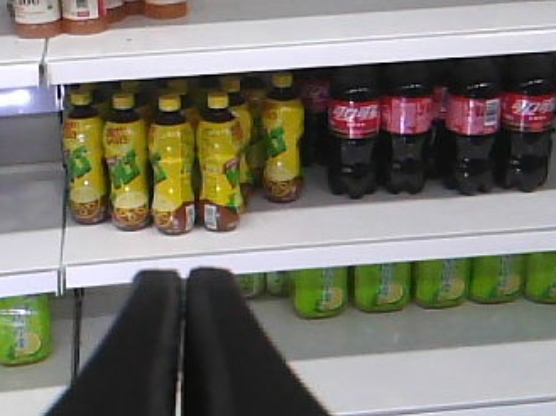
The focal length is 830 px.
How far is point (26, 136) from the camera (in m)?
1.469
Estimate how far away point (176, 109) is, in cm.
117.5
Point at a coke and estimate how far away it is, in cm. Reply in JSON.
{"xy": [529, 83], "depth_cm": 125.5}
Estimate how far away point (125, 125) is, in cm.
119.1
